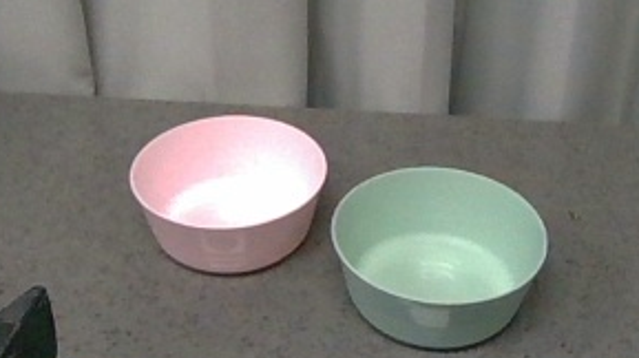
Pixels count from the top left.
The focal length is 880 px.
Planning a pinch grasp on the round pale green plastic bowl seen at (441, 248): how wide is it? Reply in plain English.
The true width of the round pale green plastic bowl seen at (441, 248) is 113 mm.
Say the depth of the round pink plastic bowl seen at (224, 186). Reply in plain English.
The distance from the camera to the round pink plastic bowl seen at (224, 186) is 592 mm.
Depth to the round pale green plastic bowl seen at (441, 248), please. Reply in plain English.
The distance between the lens and the round pale green plastic bowl seen at (441, 248) is 536 mm.
